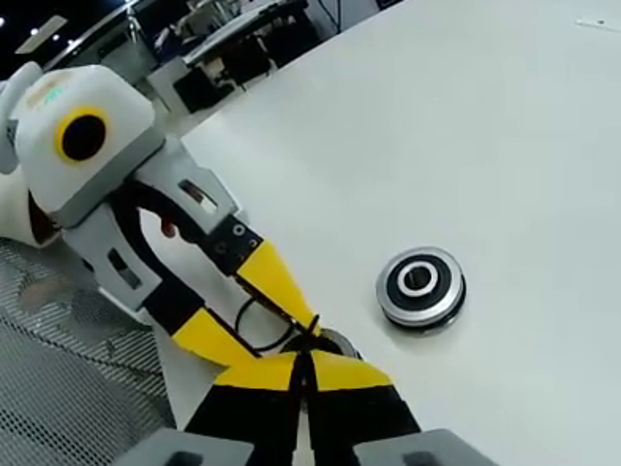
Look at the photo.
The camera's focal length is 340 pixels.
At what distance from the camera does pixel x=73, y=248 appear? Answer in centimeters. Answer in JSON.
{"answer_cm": 14.2}

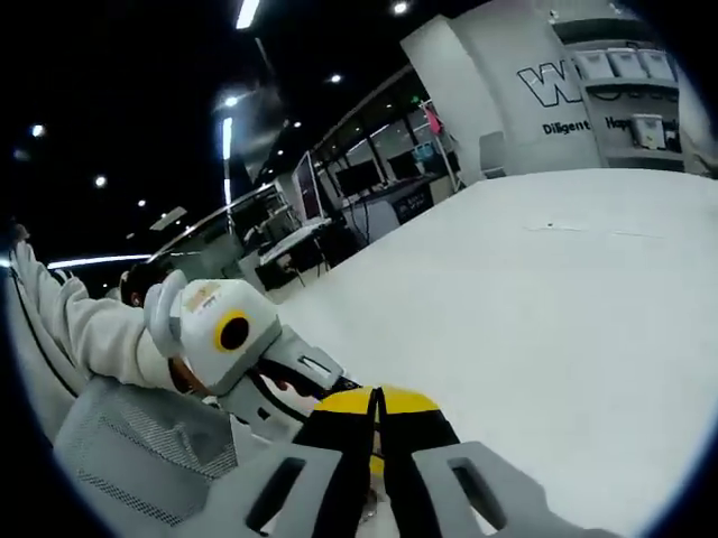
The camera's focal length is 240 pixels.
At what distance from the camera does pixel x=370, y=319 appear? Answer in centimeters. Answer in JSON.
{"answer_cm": 34.1}

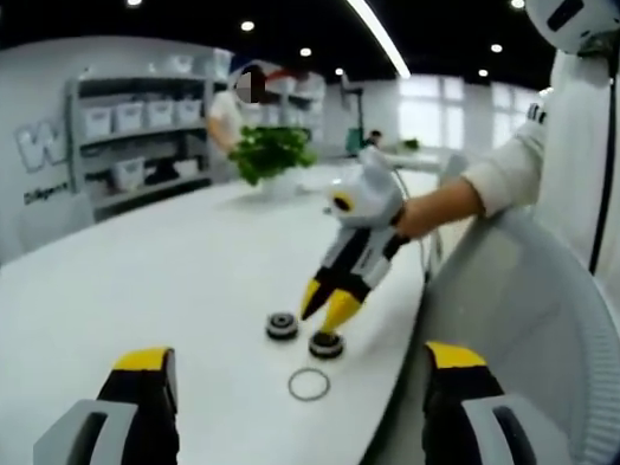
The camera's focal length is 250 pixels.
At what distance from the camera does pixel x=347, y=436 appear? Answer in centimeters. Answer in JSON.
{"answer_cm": 17.5}

